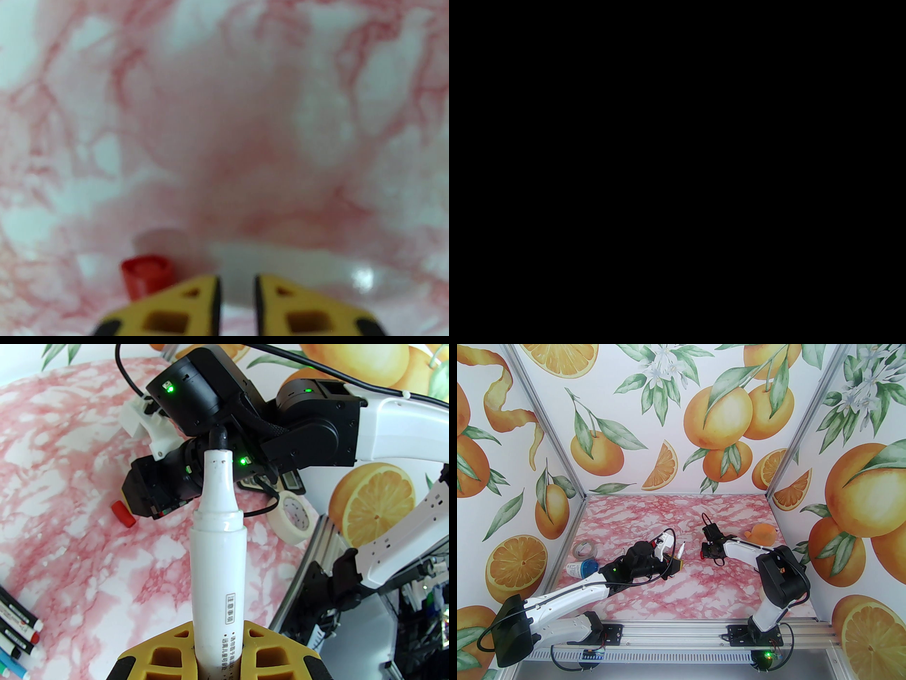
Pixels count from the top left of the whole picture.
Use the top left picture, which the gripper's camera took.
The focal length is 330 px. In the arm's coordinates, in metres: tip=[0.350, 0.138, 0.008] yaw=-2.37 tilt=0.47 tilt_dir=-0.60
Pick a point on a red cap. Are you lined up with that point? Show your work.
Red cap: at (147, 273)
Where the gripper would land: (249, 279)
Gap right in the picture ~ -0.031 m
Gap up in the picture ~ 0.005 m
Picture right, in the arm's axes = (cos(yaw), sin(yaw)) = (cos(-2.37), sin(-2.37)) = (-0.717, -0.697)
Picture up, in the arm's axes = (-sin(yaw), cos(yaw)) = (0.697, -0.717)
Move = gap right * picture right + gap up * picture up = -0.031 * (-0.717, -0.697) + 0.005 * (0.697, -0.717) = (0.026, 0.018) m
Target = tip + move = (0.350, 0.138) + (0.026, 0.018) = (0.376, 0.156) m
Length of the move = sqrt(0.026**2 + 0.018**2) = 0.032 m
Lined up (within 0.02 m)? 0.032 >= 0.02, so no
